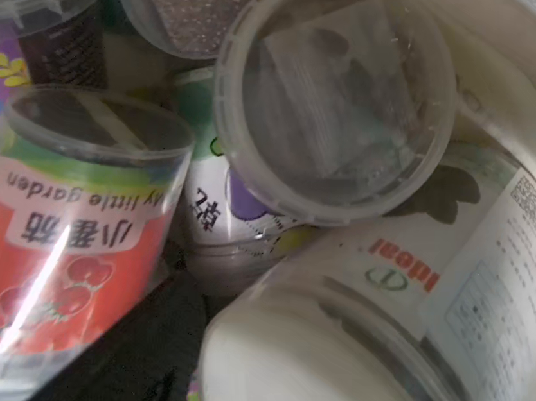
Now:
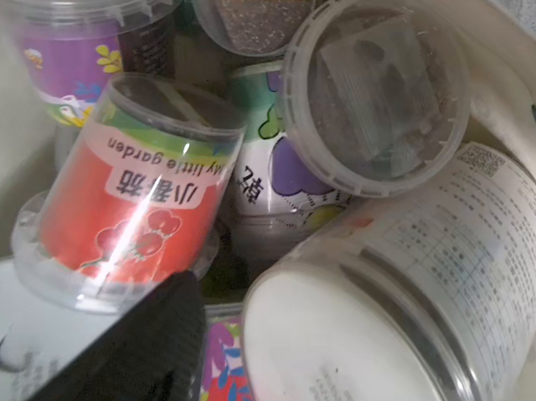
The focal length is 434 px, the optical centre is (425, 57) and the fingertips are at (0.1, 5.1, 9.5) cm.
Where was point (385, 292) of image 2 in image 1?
[365, 329]
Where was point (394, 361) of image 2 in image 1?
out of view
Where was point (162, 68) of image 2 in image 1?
[86, 76]
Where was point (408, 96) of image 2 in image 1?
[378, 99]
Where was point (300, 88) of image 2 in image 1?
[234, 88]
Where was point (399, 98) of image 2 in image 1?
[366, 101]
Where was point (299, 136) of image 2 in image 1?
[236, 154]
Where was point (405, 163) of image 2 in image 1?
[373, 182]
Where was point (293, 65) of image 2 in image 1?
[227, 58]
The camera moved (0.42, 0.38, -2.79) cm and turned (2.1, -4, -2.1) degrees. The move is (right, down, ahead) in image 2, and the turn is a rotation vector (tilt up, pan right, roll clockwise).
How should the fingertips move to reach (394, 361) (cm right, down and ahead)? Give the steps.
In image 1: out of view, so can't triangulate
Depth ≈ 11.8 cm
Right of the camera ≈ -0.9 cm
Down from the camera ≈ 7.7 cm
From the fingertips = (right, down, depth) − fingertips = (-0.9, 7.7, 11.8) − (0.1, 5.1, 9.5) = (-1.0, 2.6, 2.3) cm
Would closing now pinch that exact spot? no
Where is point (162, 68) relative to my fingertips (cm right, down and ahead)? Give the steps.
In image 1: (86, 76)
Lens distortion: small
Without the rotation = (86, 76) rotated by (-2.1, 4, 2.1) degrees = (131, 79)
Parallax in x = 131 − 162 = -31 px
Pixels from centre = 131 − 425 = -294 px
Depth = (focal length × move right − pixels from centre × move ahead) / parallax = (434 × 0.42 − (-294) × (-2.79)) / (-31) = (182.28 − 820.26) / (-31) = -637.98 / (-31) = 20.6 cm
Right of the camera = (x − centre x) × depth / focal length = (162 − 425) × 20.6 / 434 = -12.5 cm
Down from the camera = (y − centre y) × depth / focal length = (68 − 57) × 20.6 / 434 = 0.5 cm
From the fingertips = (right, down, depth) − fingertips = (-12.5, 0.5, 20.6) − (0.1, 5.1, 9.5) = (-12.6, -4.6, 11.1) cm
Would closing now pinch that exact spot? no
